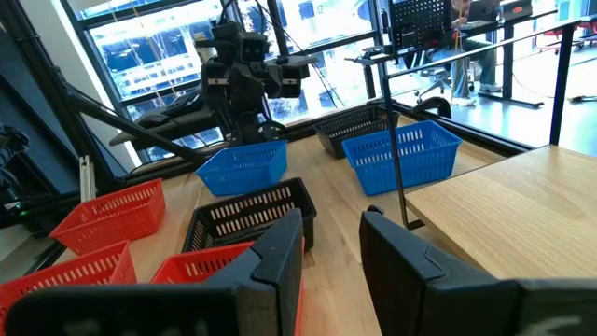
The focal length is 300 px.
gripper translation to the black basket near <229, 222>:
12 cm to the left / 17 cm down / 28 cm forward
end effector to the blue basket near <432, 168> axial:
31 cm
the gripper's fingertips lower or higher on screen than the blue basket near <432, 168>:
lower
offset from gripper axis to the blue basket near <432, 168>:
17 cm to the right / 9 cm down
